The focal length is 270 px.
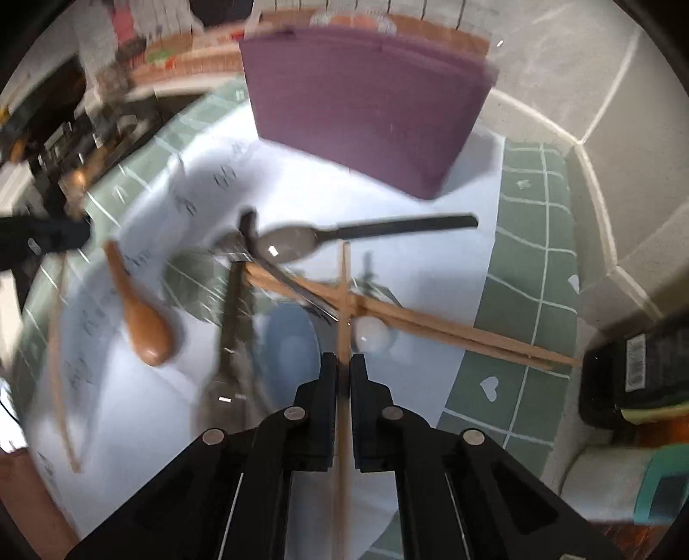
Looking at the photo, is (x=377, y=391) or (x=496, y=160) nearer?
(x=377, y=391)

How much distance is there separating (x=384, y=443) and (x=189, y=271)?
160mm

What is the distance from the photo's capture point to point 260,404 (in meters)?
0.127

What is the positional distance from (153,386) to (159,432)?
0.094 feet

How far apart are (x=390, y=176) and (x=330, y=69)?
0.091m

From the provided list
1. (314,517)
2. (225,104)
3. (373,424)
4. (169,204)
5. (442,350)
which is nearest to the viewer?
(373,424)

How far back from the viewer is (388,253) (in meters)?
0.168

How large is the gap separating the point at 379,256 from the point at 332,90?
118mm

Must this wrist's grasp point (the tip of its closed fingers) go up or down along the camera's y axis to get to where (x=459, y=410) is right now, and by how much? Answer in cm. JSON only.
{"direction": "down", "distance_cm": 3.0}

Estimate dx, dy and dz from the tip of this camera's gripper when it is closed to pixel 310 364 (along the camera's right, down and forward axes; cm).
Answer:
(-1.8, -0.1, 0.0)

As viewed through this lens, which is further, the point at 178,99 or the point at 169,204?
the point at 178,99

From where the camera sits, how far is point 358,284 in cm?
16.0

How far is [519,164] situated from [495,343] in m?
0.205

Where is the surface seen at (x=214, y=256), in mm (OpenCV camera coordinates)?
(-88, -24, 165)

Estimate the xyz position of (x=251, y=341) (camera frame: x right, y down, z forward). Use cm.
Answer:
(-5.2, 2.8, 14.3)

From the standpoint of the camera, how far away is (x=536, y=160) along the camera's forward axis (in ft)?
0.666

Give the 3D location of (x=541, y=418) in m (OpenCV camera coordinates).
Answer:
(0.124, 0.079, 0.118)

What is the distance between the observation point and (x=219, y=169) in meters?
0.198

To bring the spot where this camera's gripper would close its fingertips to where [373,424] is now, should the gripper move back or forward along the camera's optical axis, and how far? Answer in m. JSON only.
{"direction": "back", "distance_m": 0.051}

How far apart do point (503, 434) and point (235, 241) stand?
212 mm

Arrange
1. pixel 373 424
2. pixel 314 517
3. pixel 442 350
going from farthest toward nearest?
1. pixel 442 350
2. pixel 314 517
3. pixel 373 424

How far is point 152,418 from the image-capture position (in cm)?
11.7

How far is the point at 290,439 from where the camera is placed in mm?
70

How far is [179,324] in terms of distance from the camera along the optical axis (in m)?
0.144

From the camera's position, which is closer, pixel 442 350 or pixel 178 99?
pixel 442 350

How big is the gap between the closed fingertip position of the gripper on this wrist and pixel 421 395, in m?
0.046

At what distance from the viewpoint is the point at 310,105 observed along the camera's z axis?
15.6cm
